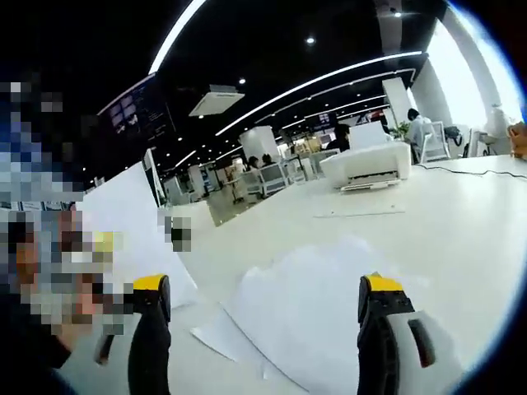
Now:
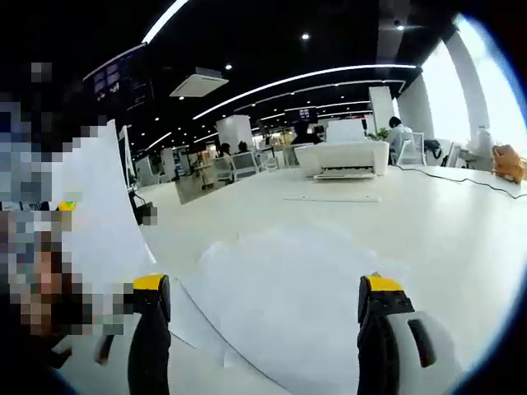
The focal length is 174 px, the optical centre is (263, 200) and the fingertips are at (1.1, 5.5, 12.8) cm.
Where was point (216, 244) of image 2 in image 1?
[253, 268]
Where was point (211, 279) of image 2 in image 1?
[249, 302]
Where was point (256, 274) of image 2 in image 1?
[289, 297]
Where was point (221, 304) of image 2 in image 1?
[259, 323]
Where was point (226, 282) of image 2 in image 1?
[263, 305]
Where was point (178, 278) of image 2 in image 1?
[220, 302]
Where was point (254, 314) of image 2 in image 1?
[287, 333]
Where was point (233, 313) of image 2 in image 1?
[270, 329]
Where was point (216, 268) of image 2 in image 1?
[254, 291]
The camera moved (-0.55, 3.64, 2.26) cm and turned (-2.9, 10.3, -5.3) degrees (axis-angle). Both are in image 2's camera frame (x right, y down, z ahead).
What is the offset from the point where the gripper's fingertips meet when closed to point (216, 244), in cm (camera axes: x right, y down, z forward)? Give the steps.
In image 1: (253, 268)
Lens distortion: too large to triangulate
Depth ≈ 34.0 cm
Right of the camera ≈ -9.8 cm
Down from the camera ≈ 9.2 cm
From the fingertips = (right, down, depth) - fingertips = (-9.8, 9.2, 34.0) - (1.1, 5.5, 12.8) = (-10.9, 3.7, 21.2) cm
Is that point where the fingertips would close? no
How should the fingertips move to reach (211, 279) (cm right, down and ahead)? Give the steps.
In image 1: (249, 302)
Lens distortion: too large to triangulate
Depth ≈ 23.4 cm
Right of the camera ≈ -7.9 cm
Down from the camera ≈ 12.0 cm
From the fingertips = (right, down, depth) - fingertips = (-7.9, 12.0, 23.4) - (1.1, 5.5, 12.8) = (-9.0, 6.5, 10.6) cm
Is that point where the fingertips would close? no
